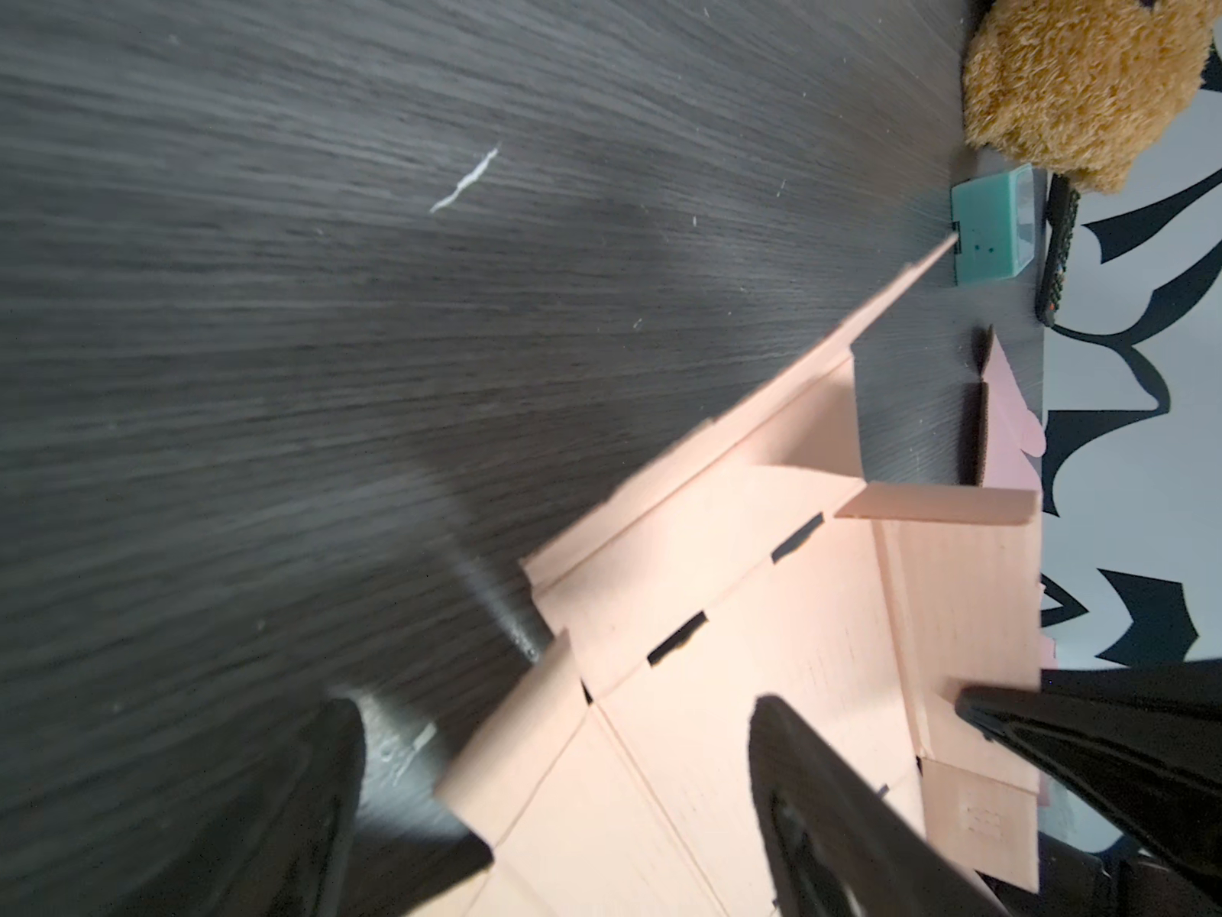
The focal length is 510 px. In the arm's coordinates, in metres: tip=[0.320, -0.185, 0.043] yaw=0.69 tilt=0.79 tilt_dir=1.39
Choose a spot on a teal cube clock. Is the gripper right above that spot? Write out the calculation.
Teal cube clock: at (993, 205)
Where the gripper would land: (461, 673)
Offset right in the image ≈ 0.348 m
Offset up in the image ≈ 0.186 m
Image right, in the arm's axes = (cos(yaw), sin(yaw)) = (cos(0.69), sin(0.69)) = (0.771, 0.637)
Image up, in the arm's axes = (-sin(yaw), cos(yaw)) = (-0.637, 0.771)
Move = offset right × image right + offset up × image up = 0.348 × (0.771, 0.637) + 0.186 × (-0.637, 0.771) = (0.150, 0.365) m
New position = tip + move = (0.320, -0.185) + (0.150, 0.365) = (0.470, 0.180) m
Distance to move = √(0.150² + 0.365²) = 0.395 m
Lined up (within 0.02 m)? 0.395 ≥ 0.02, so no
